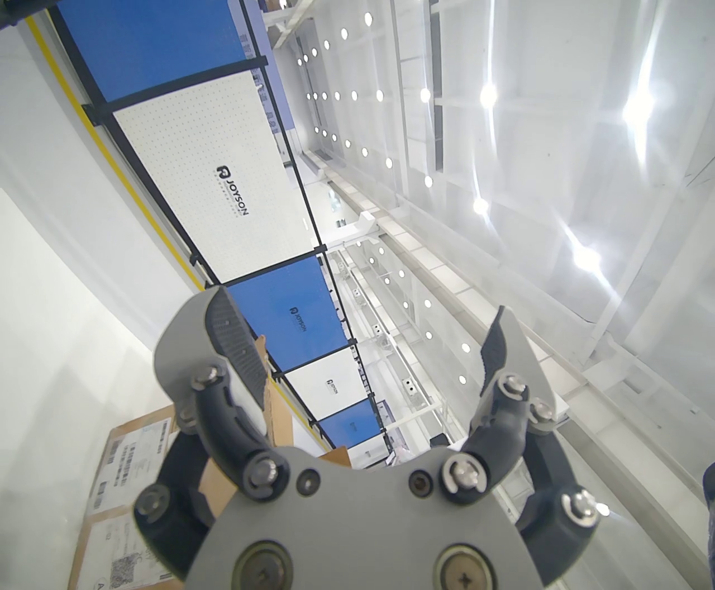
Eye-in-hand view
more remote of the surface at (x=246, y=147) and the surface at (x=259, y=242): The surface at (x=259, y=242).
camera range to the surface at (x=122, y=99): 5ft.
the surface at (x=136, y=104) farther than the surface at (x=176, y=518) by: 5ft.
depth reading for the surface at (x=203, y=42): 5ft.
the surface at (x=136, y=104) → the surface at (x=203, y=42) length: 2ft.
